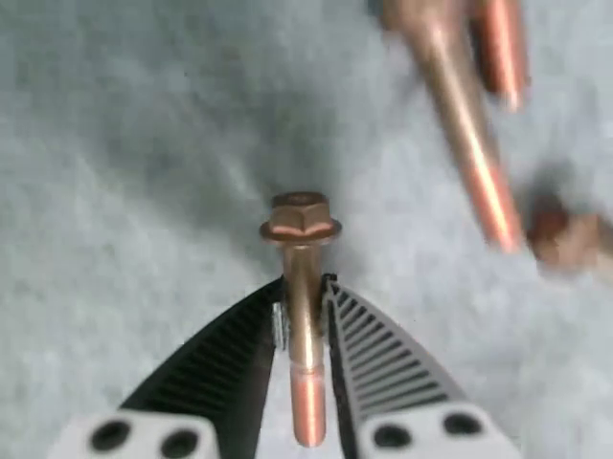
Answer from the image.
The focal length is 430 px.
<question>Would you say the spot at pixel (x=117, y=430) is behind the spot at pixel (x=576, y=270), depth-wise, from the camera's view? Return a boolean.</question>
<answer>false</answer>
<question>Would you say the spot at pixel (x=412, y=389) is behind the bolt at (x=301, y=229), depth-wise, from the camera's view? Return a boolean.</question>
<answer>false</answer>
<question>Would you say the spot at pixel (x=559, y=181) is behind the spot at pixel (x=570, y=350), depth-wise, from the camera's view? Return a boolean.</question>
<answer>false</answer>
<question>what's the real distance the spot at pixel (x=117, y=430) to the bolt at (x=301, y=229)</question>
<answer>approx. 5.6cm</answer>
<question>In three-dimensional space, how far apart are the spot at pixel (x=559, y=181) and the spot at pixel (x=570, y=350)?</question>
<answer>approx. 6.0cm</answer>
